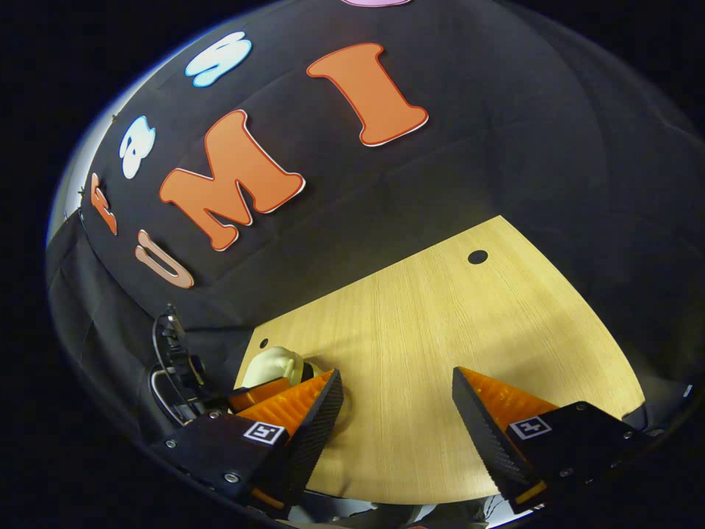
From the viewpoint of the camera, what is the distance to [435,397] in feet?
1.193

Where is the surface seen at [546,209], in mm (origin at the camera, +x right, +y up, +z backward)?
(581, 204, -523)

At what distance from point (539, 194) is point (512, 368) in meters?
0.559

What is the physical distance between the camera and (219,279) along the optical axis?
741mm

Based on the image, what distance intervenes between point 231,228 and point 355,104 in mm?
480

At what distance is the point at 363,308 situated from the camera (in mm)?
699

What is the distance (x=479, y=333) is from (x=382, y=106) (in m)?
0.605

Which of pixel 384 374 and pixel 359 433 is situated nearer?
pixel 359 433

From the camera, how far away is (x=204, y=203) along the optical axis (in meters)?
0.538

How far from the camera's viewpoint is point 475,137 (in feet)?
1.498

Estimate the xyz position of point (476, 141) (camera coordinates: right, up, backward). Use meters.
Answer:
(0.300, 0.365, -0.465)

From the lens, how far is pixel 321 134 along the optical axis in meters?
0.457

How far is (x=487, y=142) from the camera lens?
0.463 metres

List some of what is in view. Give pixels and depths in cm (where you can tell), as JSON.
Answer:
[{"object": "wooden table", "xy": [432, 330], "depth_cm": 49.7}, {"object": "suitcase", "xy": [275, 365]}]

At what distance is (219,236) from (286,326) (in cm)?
45.9

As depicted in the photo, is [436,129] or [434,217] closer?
[436,129]

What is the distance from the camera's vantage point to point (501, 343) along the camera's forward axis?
373mm

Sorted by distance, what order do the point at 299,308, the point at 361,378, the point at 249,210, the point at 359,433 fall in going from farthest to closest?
1. the point at 299,308
2. the point at 249,210
3. the point at 361,378
4. the point at 359,433
